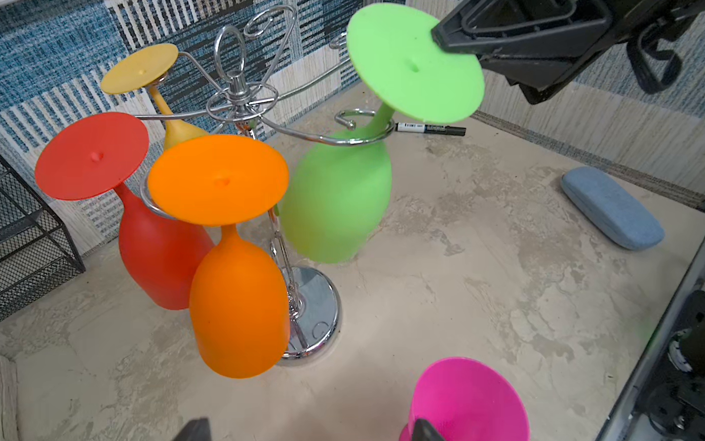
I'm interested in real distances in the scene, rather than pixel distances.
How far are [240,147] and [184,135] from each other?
0.168 m

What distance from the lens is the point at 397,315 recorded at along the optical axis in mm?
495

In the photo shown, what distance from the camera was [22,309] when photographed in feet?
1.619

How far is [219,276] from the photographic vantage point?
0.714ft

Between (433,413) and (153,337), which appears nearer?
(433,413)

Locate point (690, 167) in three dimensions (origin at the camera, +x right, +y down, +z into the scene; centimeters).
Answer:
(54.7, -7.8, 64.3)

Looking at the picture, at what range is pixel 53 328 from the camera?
18.60 inches

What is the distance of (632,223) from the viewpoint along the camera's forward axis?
56.4 centimetres

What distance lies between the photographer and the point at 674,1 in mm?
219

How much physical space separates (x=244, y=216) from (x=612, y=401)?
48.5 centimetres

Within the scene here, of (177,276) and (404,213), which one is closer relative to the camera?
(177,276)

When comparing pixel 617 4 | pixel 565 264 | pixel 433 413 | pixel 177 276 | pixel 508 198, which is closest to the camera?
pixel 617 4

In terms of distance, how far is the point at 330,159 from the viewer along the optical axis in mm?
248

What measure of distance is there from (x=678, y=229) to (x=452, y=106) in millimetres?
618

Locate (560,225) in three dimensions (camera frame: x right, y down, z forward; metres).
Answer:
(0.332, 0.010, 0.602)

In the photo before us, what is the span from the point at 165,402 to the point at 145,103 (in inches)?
17.88

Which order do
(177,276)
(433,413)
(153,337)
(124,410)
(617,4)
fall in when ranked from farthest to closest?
1. (153,337)
2. (124,410)
3. (433,413)
4. (177,276)
5. (617,4)

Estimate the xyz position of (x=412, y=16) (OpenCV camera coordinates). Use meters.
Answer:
(0.030, -0.101, 0.195)

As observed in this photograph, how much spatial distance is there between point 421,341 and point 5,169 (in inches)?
24.08

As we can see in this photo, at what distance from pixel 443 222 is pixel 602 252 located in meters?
0.231

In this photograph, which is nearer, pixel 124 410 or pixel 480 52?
pixel 480 52

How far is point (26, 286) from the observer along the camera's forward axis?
48.6 cm

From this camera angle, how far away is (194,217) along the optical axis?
15.7 centimetres
